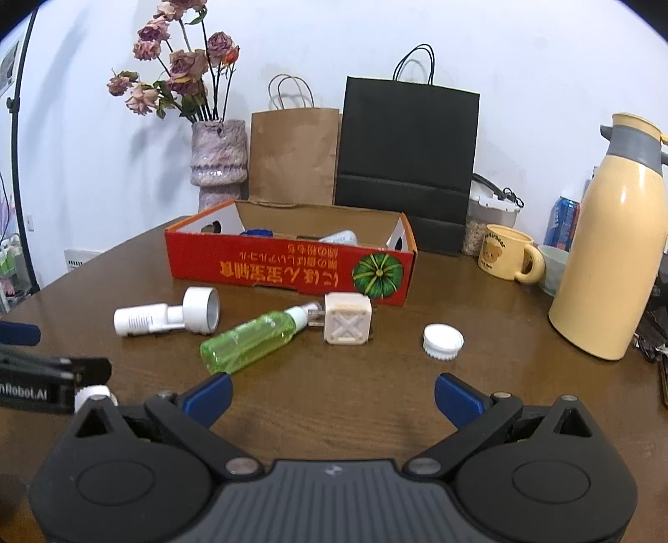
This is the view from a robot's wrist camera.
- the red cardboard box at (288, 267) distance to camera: 372 mm
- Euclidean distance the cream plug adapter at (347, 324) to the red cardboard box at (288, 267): 123 mm
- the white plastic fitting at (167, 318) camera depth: 281 mm
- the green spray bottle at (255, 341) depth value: 254 mm
